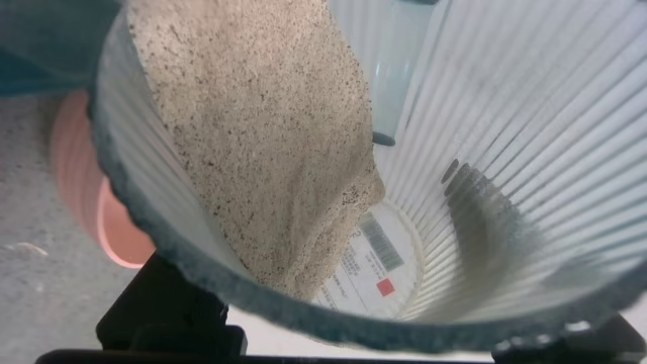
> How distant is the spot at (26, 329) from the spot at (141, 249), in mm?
The segment joining the spot at (141, 249) and the spot at (26, 329) has a length of 122 mm.
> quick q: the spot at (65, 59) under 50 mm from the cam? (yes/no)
no
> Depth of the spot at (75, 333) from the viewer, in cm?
From the viewpoint of this photo, the spot at (75, 333) is 30 cm away.
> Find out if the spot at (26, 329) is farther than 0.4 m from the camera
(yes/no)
no
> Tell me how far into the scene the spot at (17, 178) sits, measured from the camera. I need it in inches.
The spot at (17, 178) sits 7 in from the camera.
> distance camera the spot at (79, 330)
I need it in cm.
Seen from the camera, the spot at (79, 330) lies at a depth of 30 cm.
